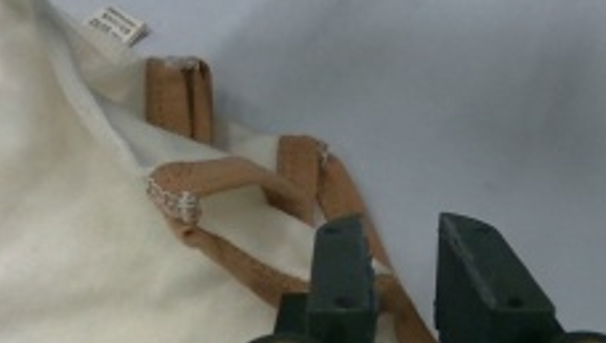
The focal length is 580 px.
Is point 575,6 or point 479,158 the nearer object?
point 479,158

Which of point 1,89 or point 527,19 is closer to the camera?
point 1,89

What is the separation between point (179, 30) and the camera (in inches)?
8.08

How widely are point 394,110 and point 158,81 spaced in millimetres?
71

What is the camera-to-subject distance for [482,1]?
0.216 m

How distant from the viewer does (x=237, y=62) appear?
0.643ft

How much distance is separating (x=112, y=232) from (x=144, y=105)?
0.041 m

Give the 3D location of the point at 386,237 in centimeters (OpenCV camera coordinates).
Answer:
(2.3, 1.8, 15.6)

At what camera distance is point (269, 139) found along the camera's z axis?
0.171 m

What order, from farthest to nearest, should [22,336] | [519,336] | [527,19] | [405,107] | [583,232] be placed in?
[527,19] > [405,107] > [583,232] > [22,336] > [519,336]

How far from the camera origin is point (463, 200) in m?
0.163

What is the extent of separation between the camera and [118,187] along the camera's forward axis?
148 millimetres

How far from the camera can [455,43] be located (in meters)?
0.202

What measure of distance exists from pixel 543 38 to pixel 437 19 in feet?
0.127

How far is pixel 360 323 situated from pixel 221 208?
60 millimetres

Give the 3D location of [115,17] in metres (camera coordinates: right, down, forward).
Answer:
(-0.063, -0.052, 0.208)

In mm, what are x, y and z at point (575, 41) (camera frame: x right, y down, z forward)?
(98, -47, 203)

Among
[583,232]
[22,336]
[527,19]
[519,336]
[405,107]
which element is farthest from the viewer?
[527,19]

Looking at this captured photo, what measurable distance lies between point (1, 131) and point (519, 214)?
136 mm

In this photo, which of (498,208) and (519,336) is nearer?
(519,336)

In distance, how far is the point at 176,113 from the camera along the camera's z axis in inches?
6.48

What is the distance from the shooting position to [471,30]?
0.675 feet

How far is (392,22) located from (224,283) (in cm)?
12.3
